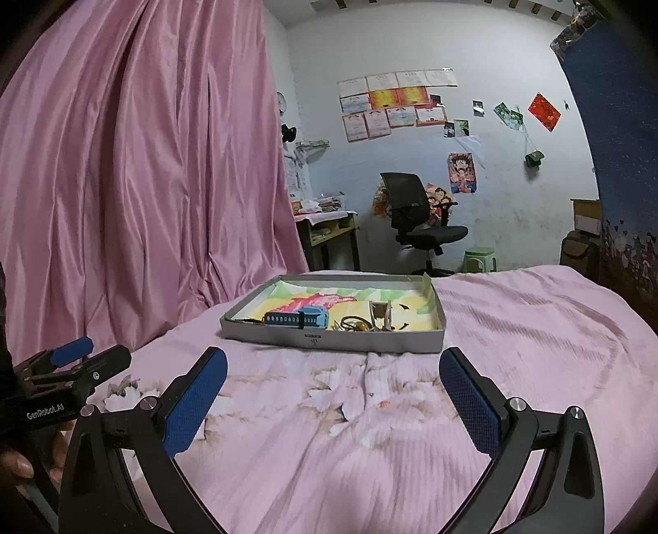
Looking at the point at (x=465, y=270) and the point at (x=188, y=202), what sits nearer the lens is the point at (x=188, y=202).
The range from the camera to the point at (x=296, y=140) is 7 ft.
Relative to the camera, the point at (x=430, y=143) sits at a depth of 6 ft.
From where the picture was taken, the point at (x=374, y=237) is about 7 ft away.
